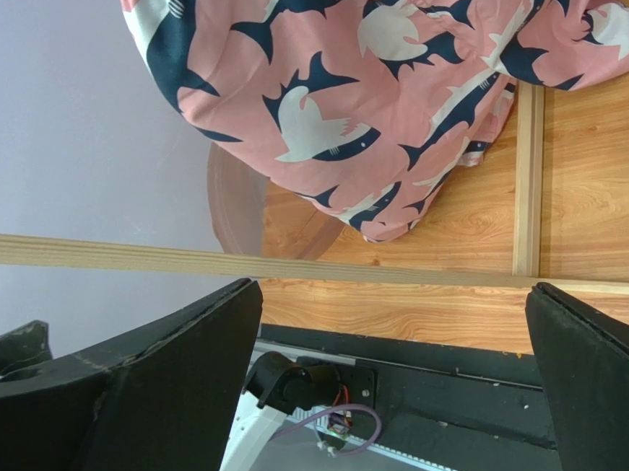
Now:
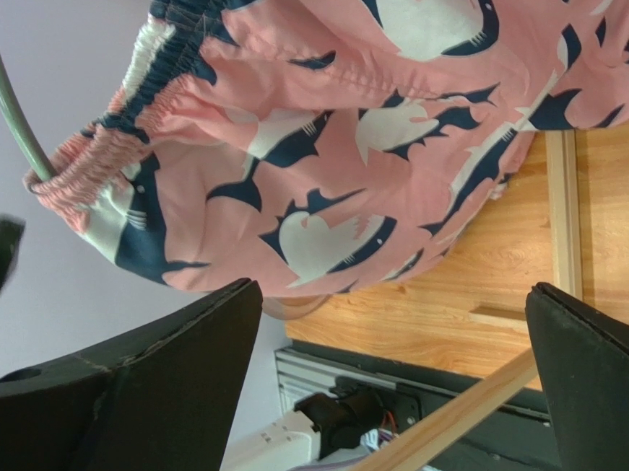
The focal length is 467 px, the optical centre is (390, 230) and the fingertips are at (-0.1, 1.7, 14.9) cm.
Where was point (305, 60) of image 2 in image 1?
out of view
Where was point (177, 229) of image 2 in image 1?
[203, 35]
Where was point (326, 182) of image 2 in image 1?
[327, 49]
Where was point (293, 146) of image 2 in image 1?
out of view
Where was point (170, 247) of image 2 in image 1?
[193, 50]
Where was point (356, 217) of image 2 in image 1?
[346, 119]
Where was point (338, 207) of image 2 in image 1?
[333, 95]
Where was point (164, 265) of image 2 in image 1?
[184, 70]
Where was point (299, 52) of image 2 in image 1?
out of view
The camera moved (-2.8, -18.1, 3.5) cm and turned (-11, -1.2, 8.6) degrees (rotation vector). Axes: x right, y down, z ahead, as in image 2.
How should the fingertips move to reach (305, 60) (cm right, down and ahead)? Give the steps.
Match in image 1: out of view, so can't triangulate
Estimated depth ≈ 25.0 cm
Right of the camera = (x − centre x) × depth / focal length = (305 − 390) × 25.0 / 467 = -4.6 cm
Down from the camera = (y − centre y) × depth / focal length = (60 − 230) × 25.0 / 467 = -9.1 cm
Offset = (right, down, depth) − fingertips = (-4.6, -9.1, 25.0) − (-0.1, 1.7, 14.9) = (-4.5, -10.8, 10.1) cm
Is that point where the fingertips would close? no
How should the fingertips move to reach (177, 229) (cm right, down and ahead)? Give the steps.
Match in image 1: (203, 35)
Lens distortion: small
Without the rotation = (203, 35) rotated by (11, 1.2, -8.6) degrees = (160, -44)
Parallax in y = -44 − 229 = -273 px
Pixels from centre = -44 − 230 = -274 px
Depth = (focal length × move down − pixels from centre × move ahead) / parallax = (467 × (-18.1) − (-274) × 3.5) / (-273) = (-8452.7 − (-959)) / (-273) = -7493.7 / (-273) = 27.4 cm
Right of the camera = (x − centre x) × depth / focal length = (177 − 390) × 27.4 / 467 = -12.5 cm
Down from the camera = (y − centre y) × depth / focal length = (229 − 230) × 27.4 / 467 = -0.1 cm
Offset = (right, down, depth) − fingertips = (-12.5, -0.1, 27.4) − (-0.1, 1.7, 14.9) = (-12.4, -1.8, 12.5) cm
Is that point where the fingertips would close? no
